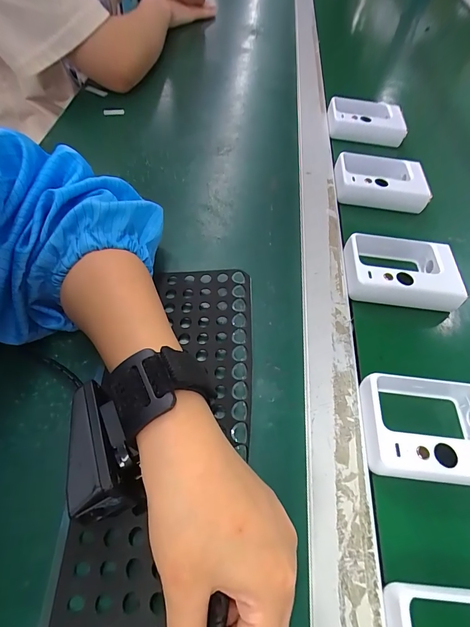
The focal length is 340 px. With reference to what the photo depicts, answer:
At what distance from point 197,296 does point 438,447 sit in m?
0.197

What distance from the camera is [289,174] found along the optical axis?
38.4 cm

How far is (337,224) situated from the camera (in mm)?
338

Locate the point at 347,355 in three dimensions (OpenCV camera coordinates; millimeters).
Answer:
(89, 33, 266)

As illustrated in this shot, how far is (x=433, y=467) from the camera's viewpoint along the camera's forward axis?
207mm

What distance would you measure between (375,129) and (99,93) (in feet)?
1.097

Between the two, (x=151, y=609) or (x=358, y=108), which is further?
(x=358, y=108)

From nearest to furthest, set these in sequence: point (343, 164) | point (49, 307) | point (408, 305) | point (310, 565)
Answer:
1. point (310, 565)
2. point (49, 307)
3. point (408, 305)
4. point (343, 164)

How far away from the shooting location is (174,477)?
14.3 cm

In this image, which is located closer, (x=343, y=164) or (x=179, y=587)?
(x=179, y=587)

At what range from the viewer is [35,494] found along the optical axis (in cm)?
19.8

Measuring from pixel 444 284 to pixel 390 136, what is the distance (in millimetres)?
245

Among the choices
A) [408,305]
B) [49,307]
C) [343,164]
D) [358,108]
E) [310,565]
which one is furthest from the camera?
[358,108]

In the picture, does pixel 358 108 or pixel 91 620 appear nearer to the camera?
pixel 91 620

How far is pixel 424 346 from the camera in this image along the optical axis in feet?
0.976

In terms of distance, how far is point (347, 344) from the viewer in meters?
0.271

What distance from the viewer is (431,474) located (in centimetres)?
20.8

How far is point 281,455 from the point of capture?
0.730 feet

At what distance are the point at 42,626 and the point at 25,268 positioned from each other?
0.617ft

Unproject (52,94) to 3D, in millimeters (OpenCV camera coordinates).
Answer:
(-231, -277, 427)

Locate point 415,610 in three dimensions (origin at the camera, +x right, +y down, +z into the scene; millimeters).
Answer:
(101, 166, 188)

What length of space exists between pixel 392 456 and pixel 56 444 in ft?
0.690

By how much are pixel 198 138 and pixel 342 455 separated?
36.4 cm
